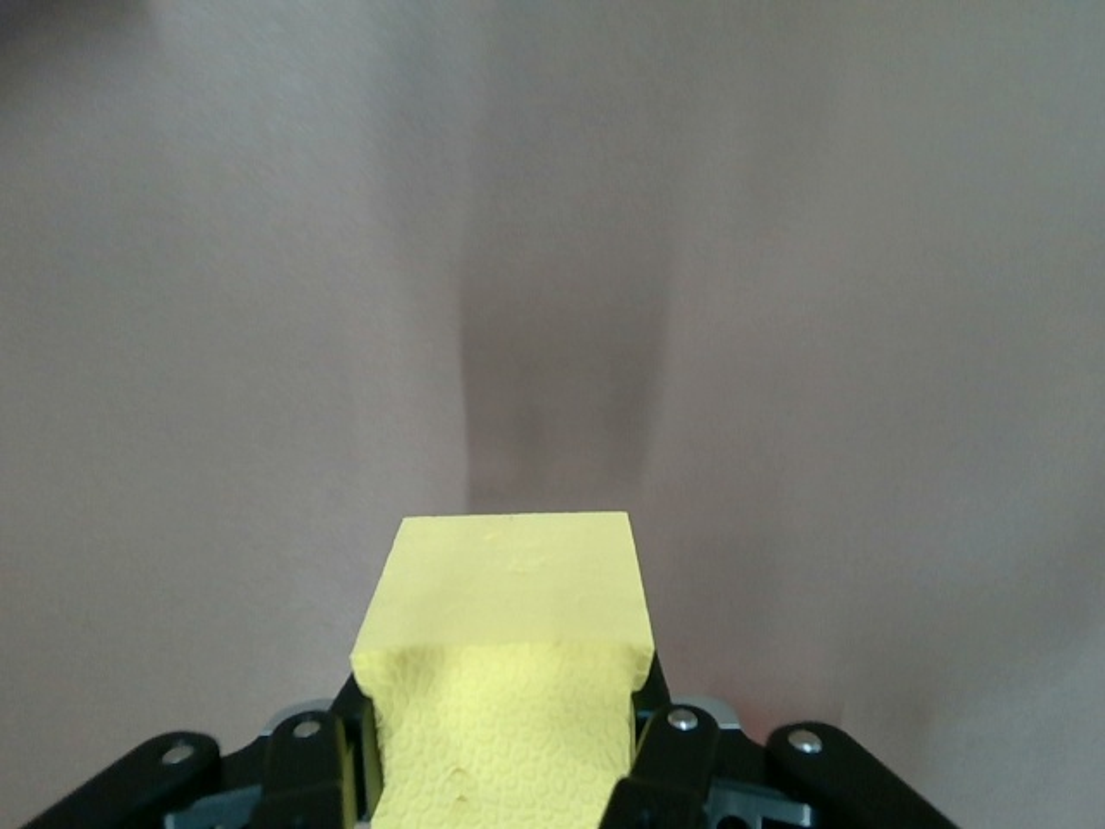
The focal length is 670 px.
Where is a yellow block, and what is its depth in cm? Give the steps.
Location: (501, 657)
Edge pixels: (354, 670), (646, 670)
Apparent span = 646 - 354 = 292 px
Physical span ≈ 5.4 cm
Distance = focal length × physical span / apparent span = 670 × 5.4 / 292 = 12.4 cm
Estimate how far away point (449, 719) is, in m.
0.124
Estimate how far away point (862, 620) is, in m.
0.277
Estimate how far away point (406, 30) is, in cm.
20.3
